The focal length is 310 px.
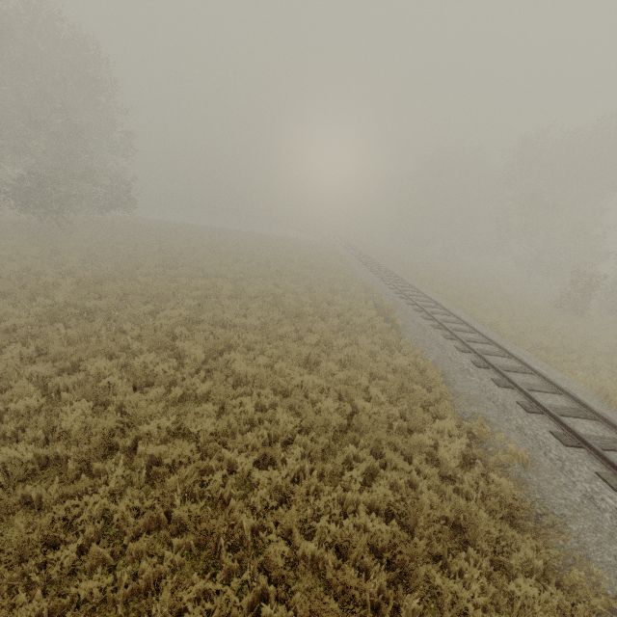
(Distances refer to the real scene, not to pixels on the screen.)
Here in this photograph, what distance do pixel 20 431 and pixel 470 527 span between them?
807 cm

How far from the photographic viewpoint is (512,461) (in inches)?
258

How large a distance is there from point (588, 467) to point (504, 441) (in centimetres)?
151

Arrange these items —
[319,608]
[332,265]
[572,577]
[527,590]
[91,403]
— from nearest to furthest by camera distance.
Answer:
[319,608] → [527,590] → [572,577] → [91,403] → [332,265]

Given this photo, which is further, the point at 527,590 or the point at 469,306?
the point at 469,306

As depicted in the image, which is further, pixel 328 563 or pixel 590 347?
pixel 590 347

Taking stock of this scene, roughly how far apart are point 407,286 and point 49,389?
20.4 meters

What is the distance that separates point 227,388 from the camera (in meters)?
7.59

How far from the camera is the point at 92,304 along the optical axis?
37.0ft

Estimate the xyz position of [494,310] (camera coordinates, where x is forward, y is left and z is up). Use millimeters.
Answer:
(19938, -11994, -156)

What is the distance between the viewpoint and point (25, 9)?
21031 mm

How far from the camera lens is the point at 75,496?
4.84 meters

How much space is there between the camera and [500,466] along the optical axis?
662 cm

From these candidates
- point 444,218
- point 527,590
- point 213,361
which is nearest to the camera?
point 527,590

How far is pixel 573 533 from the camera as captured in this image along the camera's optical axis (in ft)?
16.9

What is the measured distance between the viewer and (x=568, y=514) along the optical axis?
546 centimetres

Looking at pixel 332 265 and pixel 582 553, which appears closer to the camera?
pixel 582 553

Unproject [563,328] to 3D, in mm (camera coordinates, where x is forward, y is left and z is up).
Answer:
(19609, -16208, -1256)

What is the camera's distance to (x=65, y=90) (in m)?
22.8

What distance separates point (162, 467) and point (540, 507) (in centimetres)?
689

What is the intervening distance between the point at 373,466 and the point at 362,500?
115cm
